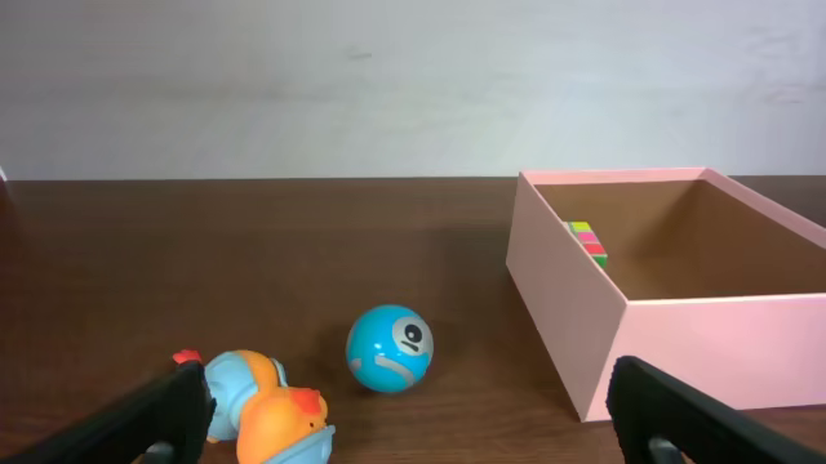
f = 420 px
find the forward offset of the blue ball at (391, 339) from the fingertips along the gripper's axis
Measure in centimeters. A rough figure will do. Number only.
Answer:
13
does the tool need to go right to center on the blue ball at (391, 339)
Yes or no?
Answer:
no
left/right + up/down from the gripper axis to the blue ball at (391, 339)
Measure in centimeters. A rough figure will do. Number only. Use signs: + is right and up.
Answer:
-1, -10
